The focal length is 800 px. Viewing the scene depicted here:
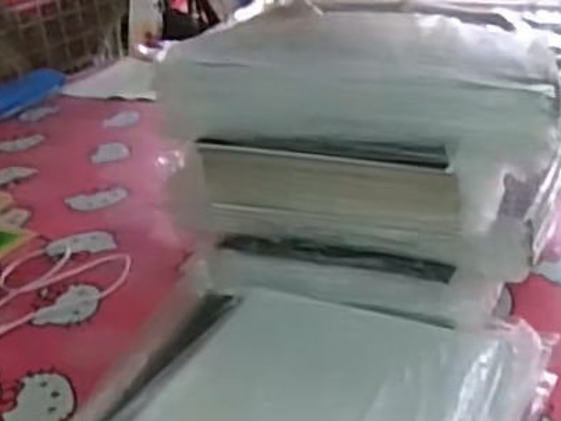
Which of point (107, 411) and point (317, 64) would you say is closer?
point (107, 411)

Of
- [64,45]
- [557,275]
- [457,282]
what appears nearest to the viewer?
[457,282]

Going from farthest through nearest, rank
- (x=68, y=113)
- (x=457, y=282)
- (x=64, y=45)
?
(x=64, y=45) > (x=68, y=113) > (x=457, y=282)

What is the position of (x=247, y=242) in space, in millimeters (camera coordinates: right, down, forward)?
(-31, 31, 831)

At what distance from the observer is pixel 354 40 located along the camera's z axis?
0.736m

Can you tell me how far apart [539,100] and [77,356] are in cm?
50.1

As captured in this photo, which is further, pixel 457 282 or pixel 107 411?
pixel 457 282

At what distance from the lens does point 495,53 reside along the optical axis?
681 millimetres

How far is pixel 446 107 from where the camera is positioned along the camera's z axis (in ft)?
2.335

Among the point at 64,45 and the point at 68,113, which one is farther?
the point at 64,45

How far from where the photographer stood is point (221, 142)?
0.787 meters

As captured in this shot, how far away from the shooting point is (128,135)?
1334mm

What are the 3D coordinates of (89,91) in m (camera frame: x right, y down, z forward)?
(-0.356, -0.227, 1.557)

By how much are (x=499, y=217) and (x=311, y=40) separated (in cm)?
24.1

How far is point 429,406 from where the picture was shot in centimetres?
64.7

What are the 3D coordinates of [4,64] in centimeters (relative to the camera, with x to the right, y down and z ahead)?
(-52.6, -28.4, 160.6)

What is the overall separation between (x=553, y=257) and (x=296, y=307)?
309mm

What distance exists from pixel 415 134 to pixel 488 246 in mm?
125

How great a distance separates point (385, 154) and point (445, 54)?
10.8 centimetres

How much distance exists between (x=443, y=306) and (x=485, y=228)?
0.090 m

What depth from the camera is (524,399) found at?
2.185ft

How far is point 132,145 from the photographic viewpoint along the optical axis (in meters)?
1.307

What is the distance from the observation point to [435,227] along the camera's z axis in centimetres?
75.2
